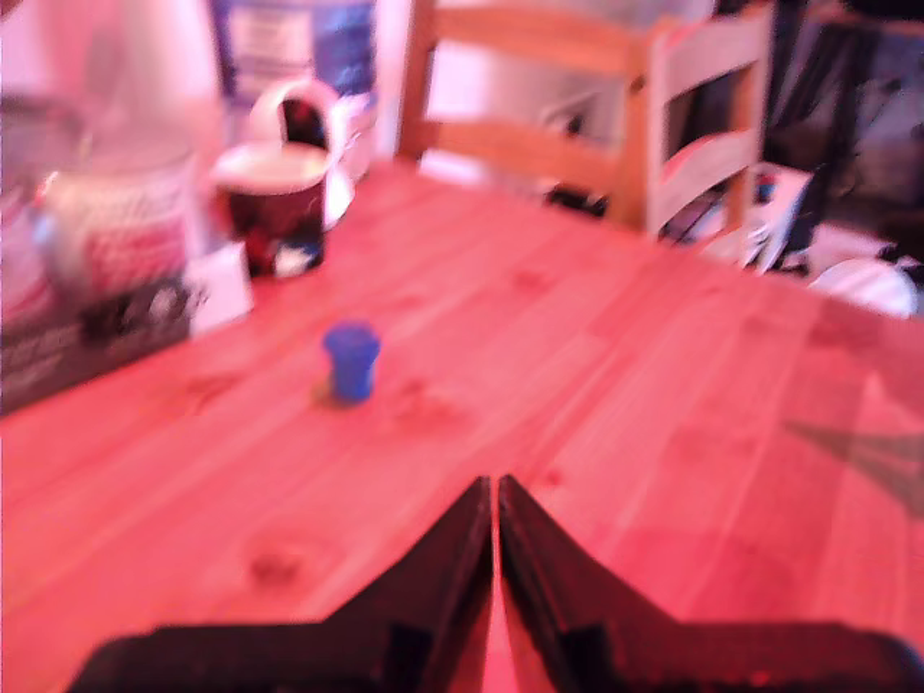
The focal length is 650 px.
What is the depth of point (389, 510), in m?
0.328
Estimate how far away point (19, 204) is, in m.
0.333
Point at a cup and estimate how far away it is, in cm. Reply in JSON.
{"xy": [270, 184], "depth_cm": 46.9}
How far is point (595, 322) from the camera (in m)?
0.495
